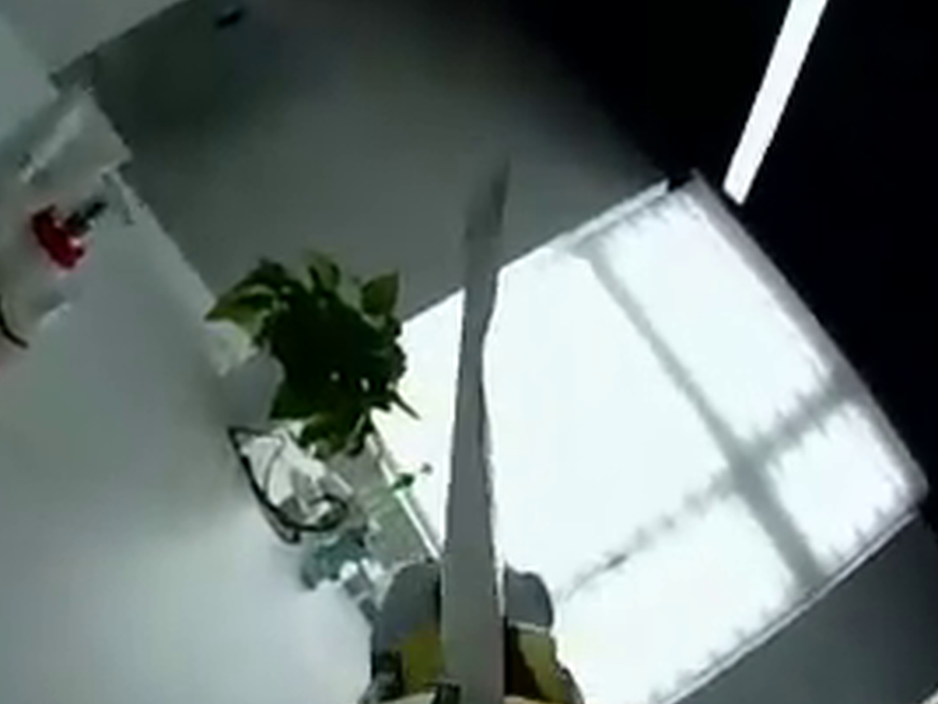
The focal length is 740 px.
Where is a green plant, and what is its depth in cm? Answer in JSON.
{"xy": [327, 323], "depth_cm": 125.3}
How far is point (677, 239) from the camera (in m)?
3.003
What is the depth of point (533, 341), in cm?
285.2
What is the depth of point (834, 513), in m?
2.606
